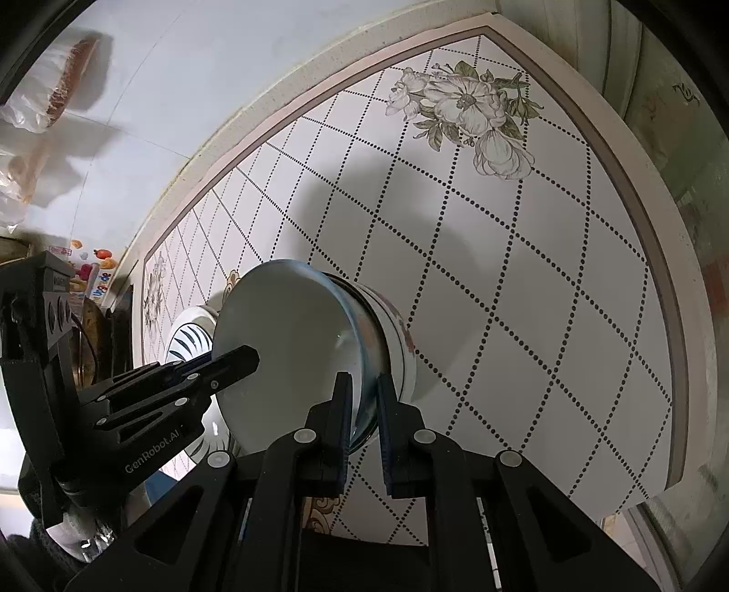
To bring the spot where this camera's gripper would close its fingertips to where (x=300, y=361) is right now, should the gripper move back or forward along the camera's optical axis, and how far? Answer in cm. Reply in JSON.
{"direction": "forward", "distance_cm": 5.6}

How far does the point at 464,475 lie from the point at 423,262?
0.562ft

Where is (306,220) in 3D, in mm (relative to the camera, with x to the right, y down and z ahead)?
(-57, -91, 274)

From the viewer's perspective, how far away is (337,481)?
2.51 inches

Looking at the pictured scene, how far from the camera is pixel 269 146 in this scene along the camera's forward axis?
1.082 feet

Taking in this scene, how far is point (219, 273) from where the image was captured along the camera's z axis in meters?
0.344

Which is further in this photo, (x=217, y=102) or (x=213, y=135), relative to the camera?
(x=213, y=135)

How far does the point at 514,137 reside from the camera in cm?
17.8

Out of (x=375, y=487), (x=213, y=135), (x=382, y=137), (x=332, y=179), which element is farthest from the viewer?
(x=213, y=135)

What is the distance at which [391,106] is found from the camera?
24.0cm

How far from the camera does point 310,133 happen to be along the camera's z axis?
29.3cm

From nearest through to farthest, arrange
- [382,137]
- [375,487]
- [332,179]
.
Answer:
[375,487]
[382,137]
[332,179]

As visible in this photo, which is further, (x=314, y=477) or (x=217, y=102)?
(x=217, y=102)

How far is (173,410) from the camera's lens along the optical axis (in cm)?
9.8

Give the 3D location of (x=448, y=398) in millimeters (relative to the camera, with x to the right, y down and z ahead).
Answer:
(61, 64, 189)

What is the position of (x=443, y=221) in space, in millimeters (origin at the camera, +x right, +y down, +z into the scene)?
(62, -68, 205)

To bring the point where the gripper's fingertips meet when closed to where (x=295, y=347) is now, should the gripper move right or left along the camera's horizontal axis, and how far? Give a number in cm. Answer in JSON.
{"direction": "left", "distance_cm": 4.5}

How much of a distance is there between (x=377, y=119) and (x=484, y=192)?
0.477ft

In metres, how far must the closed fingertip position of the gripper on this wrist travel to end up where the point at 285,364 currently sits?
0.075

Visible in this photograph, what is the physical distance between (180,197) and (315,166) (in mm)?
367

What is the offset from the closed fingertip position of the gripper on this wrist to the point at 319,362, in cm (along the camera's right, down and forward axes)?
(-3.1, -0.1, 5.8)

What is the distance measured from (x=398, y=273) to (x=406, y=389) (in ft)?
0.313

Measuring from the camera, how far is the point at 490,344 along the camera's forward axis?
0.179m

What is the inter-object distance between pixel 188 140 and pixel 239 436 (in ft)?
1.510

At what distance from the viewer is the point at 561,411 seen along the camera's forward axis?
14.8cm

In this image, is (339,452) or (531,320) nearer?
(339,452)
